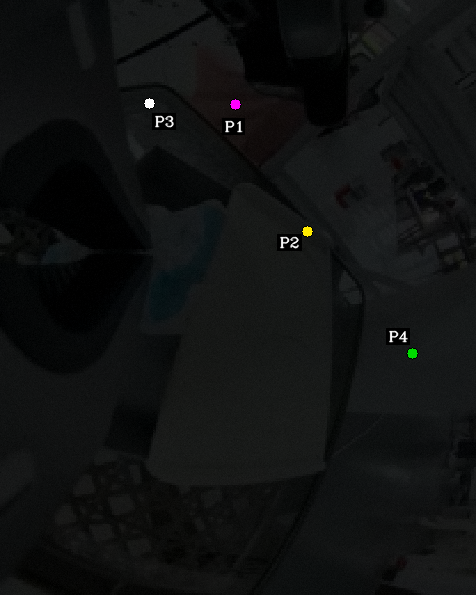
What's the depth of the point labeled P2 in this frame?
around 22.7 cm
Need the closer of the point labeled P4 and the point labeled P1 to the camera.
the point labeled P4
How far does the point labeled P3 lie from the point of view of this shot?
around 25.9 cm
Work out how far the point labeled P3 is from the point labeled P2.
around 36.3 cm
